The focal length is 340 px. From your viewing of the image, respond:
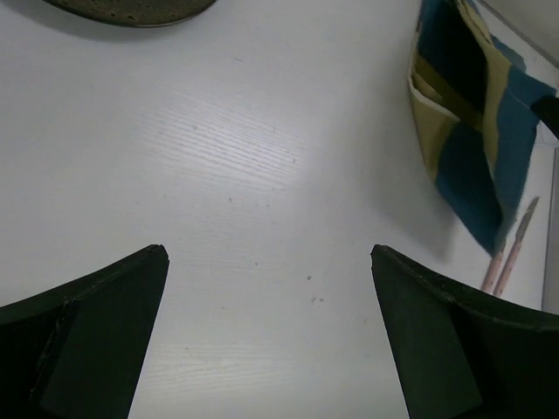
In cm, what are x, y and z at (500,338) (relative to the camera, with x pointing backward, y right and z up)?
(-6.2, 4.0, -2.3)

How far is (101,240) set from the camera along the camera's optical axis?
29.2cm

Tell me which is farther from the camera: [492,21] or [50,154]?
[492,21]

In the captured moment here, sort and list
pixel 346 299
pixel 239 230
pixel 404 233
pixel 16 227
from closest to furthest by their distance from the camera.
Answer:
pixel 16 227 → pixel 239 230 → pixel 346 299 → pixel 404 233

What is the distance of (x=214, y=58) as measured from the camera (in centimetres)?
34.0

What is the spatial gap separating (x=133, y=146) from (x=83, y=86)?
0.061m

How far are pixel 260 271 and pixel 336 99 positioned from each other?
22.5 centimetres

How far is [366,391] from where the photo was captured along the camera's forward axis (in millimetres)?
441

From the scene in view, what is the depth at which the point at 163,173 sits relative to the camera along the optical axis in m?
0.317

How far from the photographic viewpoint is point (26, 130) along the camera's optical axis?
26.6 centimetres

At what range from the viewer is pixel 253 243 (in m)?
0.362

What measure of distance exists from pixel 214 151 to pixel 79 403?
276mm

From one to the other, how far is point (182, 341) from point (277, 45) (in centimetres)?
32.5

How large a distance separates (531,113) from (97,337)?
14.99 inches

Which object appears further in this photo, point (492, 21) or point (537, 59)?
point (537, 59)

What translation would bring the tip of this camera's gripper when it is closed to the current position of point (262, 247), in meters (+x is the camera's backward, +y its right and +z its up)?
(-0.217, -0.015, -0.019)

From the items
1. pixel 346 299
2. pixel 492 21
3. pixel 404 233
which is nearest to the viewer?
pixel 346 299

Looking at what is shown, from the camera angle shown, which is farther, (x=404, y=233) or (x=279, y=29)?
(x=404, y=233)

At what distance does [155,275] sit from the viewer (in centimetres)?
13.6

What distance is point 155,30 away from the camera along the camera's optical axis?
0.313m

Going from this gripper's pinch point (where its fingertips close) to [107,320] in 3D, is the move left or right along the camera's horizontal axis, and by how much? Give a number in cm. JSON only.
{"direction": "left", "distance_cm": 4.6}

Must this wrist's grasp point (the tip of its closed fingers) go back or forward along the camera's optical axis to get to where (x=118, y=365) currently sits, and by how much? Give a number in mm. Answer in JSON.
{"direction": "back", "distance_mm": 43}

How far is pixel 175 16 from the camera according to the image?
0.305m

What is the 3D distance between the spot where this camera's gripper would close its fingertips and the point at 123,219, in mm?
202

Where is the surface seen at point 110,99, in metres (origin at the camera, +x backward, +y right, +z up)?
(-0.295, -0.149, 0.100)

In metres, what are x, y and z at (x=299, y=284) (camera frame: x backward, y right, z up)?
(-0.389, 0.020, -0.079)

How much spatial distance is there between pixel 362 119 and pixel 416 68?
0.126m
